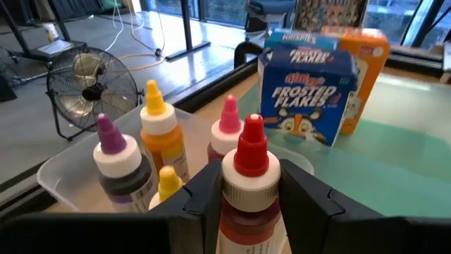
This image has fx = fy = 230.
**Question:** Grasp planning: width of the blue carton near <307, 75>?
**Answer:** 7.6 centimetres

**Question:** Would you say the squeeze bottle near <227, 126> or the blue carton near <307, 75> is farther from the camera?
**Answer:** the blue carton

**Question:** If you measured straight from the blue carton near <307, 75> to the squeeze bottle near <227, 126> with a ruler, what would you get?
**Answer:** 8.6 centimetres

